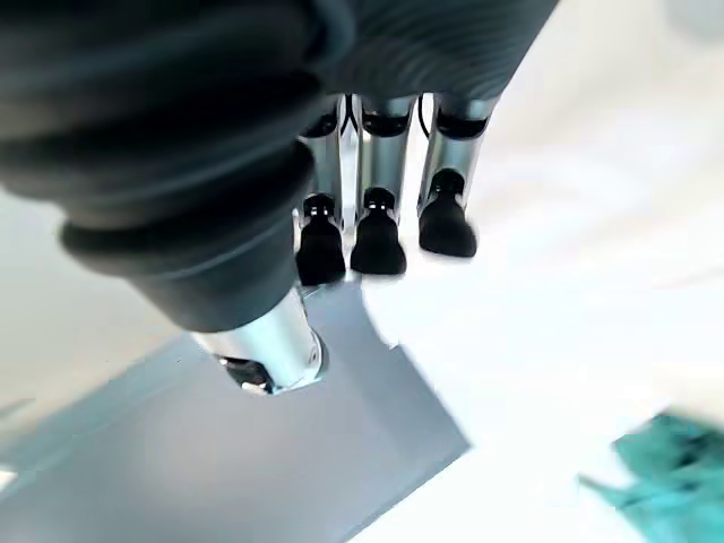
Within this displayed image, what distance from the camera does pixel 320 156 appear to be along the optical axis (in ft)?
0.43

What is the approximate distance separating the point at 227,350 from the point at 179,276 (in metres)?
0.03

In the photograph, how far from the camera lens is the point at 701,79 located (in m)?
0.20

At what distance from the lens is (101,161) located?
45 mm

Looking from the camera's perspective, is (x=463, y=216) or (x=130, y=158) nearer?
(x=130, y=158)

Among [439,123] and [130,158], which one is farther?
[439,123]

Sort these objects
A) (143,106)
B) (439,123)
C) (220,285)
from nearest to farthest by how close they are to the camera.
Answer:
(143,106) → (220,285) → (439,123)

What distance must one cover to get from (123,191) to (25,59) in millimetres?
17

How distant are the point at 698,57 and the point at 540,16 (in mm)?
229

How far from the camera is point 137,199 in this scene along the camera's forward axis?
0.164 feet

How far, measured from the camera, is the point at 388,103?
0.372 feet

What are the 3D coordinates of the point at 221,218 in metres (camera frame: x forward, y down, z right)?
(0.057, -0.011, -0.022)

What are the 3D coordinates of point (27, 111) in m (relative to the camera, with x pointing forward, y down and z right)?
(0.040, -0.021, -0.039)

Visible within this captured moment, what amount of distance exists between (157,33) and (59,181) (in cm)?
2.4

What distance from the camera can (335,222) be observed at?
0.468 feet

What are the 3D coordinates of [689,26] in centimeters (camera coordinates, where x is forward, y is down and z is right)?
(18.6, -14.7, 19.2)

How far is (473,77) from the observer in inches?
2.93

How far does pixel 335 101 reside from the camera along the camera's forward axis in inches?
4.63

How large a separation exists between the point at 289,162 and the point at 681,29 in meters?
0.27

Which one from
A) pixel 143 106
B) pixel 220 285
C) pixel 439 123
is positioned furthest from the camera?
pixel 439 123

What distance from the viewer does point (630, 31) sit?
19.7 cm

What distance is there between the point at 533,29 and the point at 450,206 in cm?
6.3

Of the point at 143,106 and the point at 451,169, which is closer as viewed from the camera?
the point at 143,106
